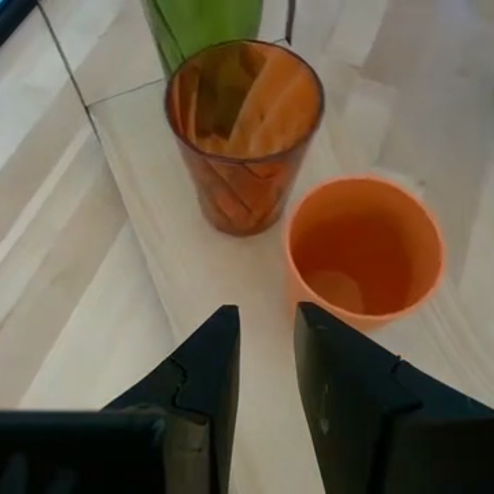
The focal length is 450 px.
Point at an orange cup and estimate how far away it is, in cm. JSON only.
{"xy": [364, 233], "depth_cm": 27.7}
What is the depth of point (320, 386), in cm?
8.4
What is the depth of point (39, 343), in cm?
35.5
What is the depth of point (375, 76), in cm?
45.5
